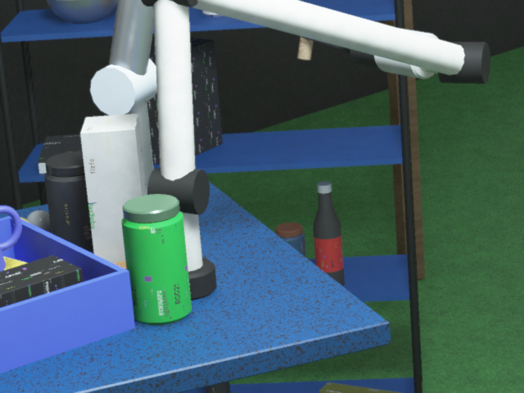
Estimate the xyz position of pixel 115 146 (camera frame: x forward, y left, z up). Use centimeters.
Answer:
(223.9, 19.1, 6.5)

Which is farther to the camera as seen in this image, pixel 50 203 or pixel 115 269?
pixel 50 203

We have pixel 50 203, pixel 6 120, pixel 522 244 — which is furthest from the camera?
pixel 522 244

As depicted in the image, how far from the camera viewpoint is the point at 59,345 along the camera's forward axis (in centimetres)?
205.5

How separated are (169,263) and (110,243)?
0.698ft

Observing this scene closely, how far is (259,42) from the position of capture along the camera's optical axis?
19.562 feet

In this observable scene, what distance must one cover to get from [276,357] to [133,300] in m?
0.206

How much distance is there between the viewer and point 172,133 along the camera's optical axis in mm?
2138

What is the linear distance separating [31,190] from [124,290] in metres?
3.412

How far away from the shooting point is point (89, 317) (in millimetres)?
2072

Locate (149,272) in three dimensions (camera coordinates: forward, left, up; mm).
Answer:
(2089, 136, -92)

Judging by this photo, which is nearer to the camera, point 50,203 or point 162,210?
point 162,210

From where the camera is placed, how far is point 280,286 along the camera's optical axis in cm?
220.7

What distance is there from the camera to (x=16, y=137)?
17.653ft

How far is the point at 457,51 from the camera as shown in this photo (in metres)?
2.356

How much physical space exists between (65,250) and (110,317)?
15.1cm

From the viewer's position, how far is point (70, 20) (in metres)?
3.588
